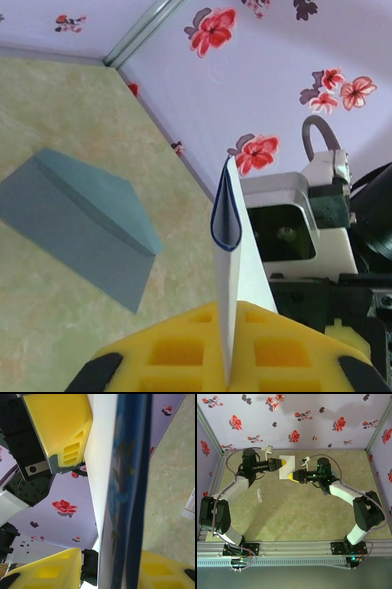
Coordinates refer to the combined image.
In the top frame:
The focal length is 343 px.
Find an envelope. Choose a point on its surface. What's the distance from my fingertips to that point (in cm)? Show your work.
Where the fingertips would meet: pixel (228, 297), depth: about 9.5 cm
Envelope: pixel (77, 216), depth: about 44.6 cm
Ahead = object depth - fingertip depth = 44.6 - 9.5 = 35.1 cm
Right of the fingertips: about -19.4 cm
Down from the fingertips: about 0.5 cm
Distance = sqrt(ahead^2 + right^2 + down^2) = sqrt(35.1^2 + (-19.4)^2 + 0.5^2) = 40.1 cm
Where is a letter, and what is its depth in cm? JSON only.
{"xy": [228, 260], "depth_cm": 6.5}
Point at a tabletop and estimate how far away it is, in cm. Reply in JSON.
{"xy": [24, 330], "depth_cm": 32.0}
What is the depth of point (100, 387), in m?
0.06
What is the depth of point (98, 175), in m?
0.47
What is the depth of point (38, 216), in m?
0.40
